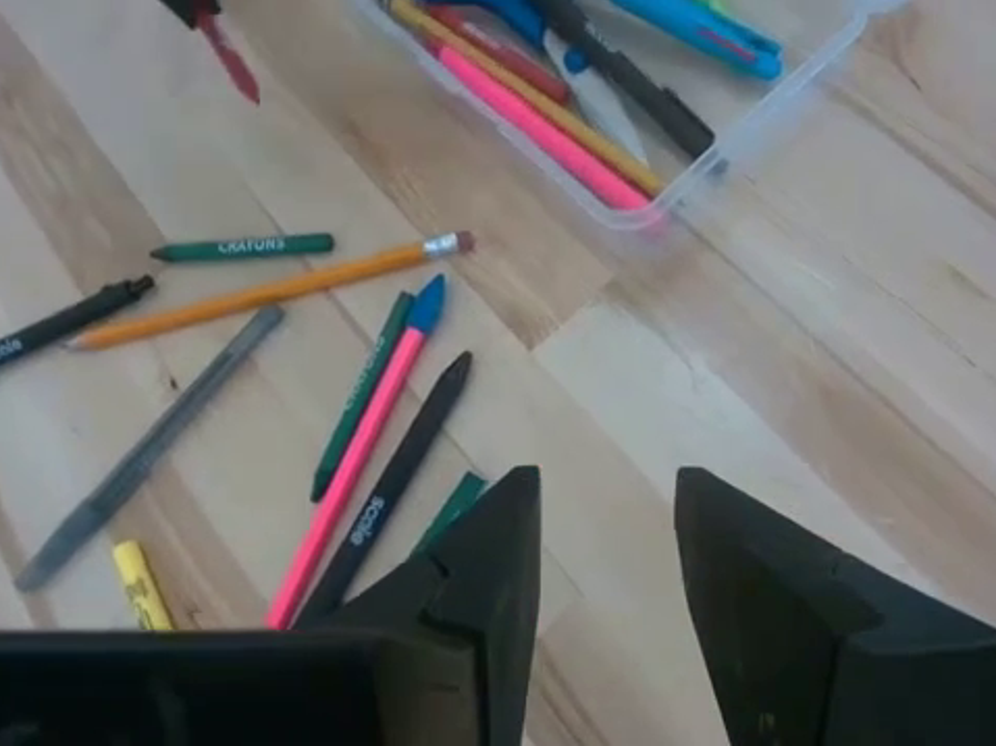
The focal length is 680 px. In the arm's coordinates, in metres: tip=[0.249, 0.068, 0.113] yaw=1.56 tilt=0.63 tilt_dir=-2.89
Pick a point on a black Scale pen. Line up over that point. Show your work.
Black Scale pen: at (119, 296)
Where the gripper would land: (645, 522)
Offset right in the image ≈ -0.228 m
Offset up in the image ≈ 0.099 m
Image right, in the arm's axes = (cos(yaw), sin(yaw)) = (cos(1.56), sin(1.56)) = (0.011, 1.000)
Image up, in the arm's axes = (-sin(yaw), cos(yaw)) = (-1.000, 0.011)
Move = offset right × image right + offset up × image up = -0.228 × (0.011, 1.000) + 0.099 × (-1.000, 0.011) = (-0.102, -0.227) m
Target = tip + move = (0.249, 0.068) + (-0.102, -0.227) = (0.147, -0.159) m
Length of the move = √((-0.102)² + (-0.227)²) = 0.249 m
Lined up before the move (within 0.02 m)? 0.249 ≥ 0.02, so no
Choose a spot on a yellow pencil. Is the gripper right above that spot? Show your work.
Yellow pencil: at (129, 557)
Where the gripper would land: (645, 522)
Offset right in the image ≈ -0.199 m
Offset up in the image ≈ -0.013 m
Image right, in the arm's axes = (cos(yaw), sin(yaw)) = (cos(1.56), sin(1.56)) = (0.011, 1.000)
Image up, in the arm's axes = (-sin(yaw), cos(yaw)) = (-1.000, 0.011)
Move = offset right × image right + offset up × image up = -0.199 × (0.011, 1.000) + (-0.013) × (-1.000, 0.011) = (0.011, -0.199) m
Target = tip + move = (0.249, 0.068) + (0.011, -0.199) = (0.260, -0.131) m
Length of the move = √(0.011² + (-0.199)²) = 0.199 m
Lined up (within 0.02 m)? 0.199 ≥ 0.02, so no
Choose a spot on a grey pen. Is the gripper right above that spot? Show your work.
Grey pen: at (123, 478)
Where the gripper would land: (645, 522)
Offset right in the image ≈ -0.212 m
Offset up in the image ≈ 0.018 m
Image right, in the arm's axes = (cos(yaw), sin(yaw)) = (cos(1.56), sin(1.56)) = (0.011, 1.000)
Image up, in the arm's axes = (-sin(yaw), cos(yaw)) = (-1.000, 0.011)
Move = offset right × image right + offset up × image up = -0.212 × (0.011, 1.000) + 0.018 × (-1.000, 0.011) = (-0.020, -0.212) m
Target = tip + move = (0.249, 0.068) + (-0.020, -0.212) = (0.229, -0.144) m
Length of the move = √((-0.020)² + (-0.212)²) = 0.213 m
Lined up (within 0.02 m)? 0.213 ≥ 0.02, so no
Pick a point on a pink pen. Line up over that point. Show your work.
Pink pen: at (425, 316)
Where the gripper would land: (645, 522)
Offset right in the image ≈ -0.083 m
Offset up in the image ≈ 0.079 m
Image right, in the arm's axes = (cos(yaw), sin(yaw)) = (cos(1.56), sin(1.56)) = (0.011, 1.000)
Image up, in the arm's axes = (-sin(yaw), cos(yaw)) = (-1.000, 0.011)
Move = offset right × image right + offset up × image up = -0.083 × (0.011, 1.000) + 0.079 × (-1.000, 0.011) = (-0.080, -0.082) m
Target = tip + move = (0.249, 0.068) + (-0.080, -0.082) = (0.169, -0.014) m
Length of the move = √((-0.080)² + (-0.082)²) = 0.115 m
Lined up before the move (within 0.02 m)? 0.115 ≥ 0.02, so no
